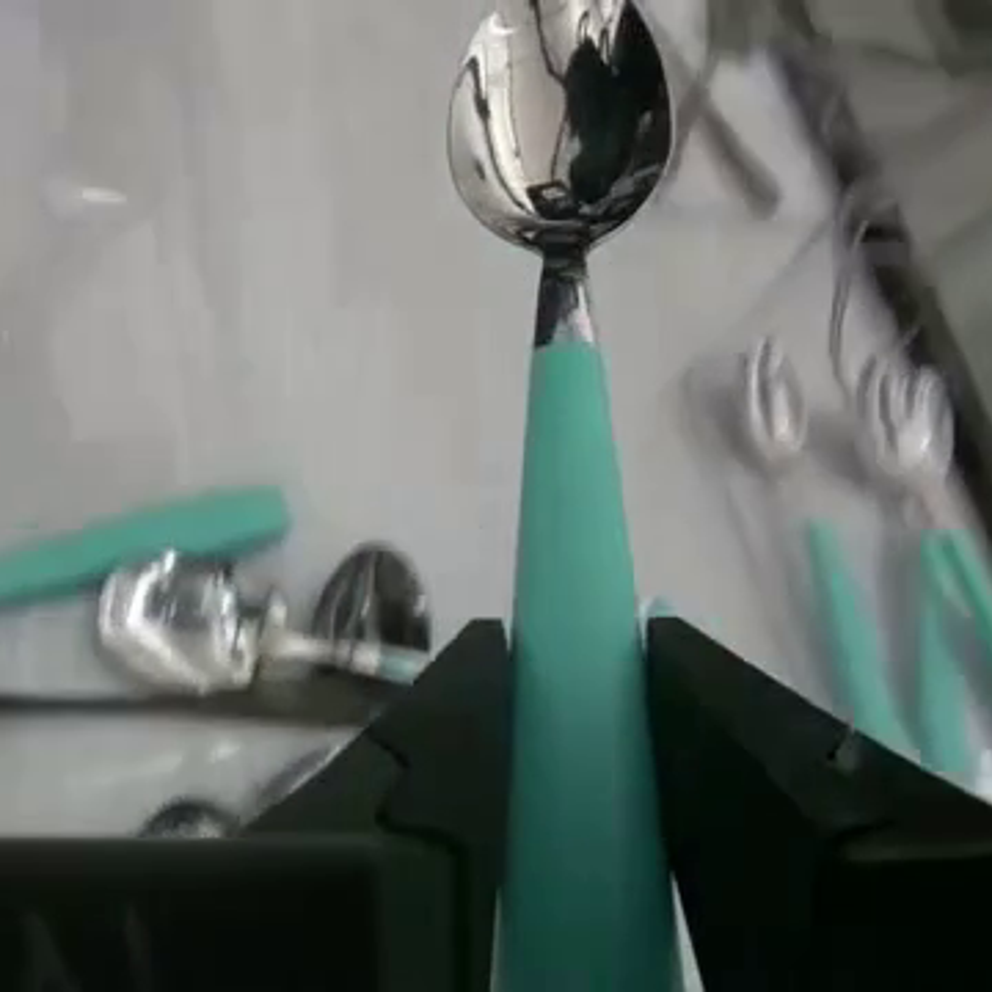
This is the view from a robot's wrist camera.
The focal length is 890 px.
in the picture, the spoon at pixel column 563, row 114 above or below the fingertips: above
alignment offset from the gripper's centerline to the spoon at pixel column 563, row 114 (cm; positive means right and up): 0.1, 6.4
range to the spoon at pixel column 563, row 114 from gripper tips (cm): 8.7
